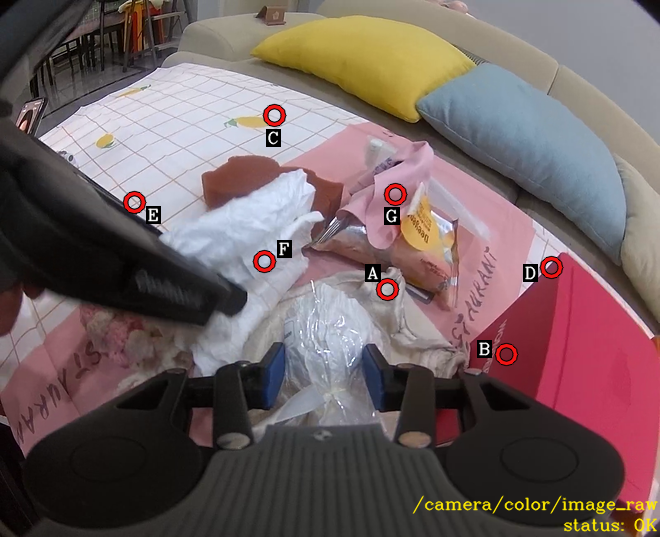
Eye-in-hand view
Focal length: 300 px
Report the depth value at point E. 26.6 cm
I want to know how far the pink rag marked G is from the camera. 21.8 cm
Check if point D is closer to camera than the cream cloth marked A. yes
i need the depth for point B 13.8 cm
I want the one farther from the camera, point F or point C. point C
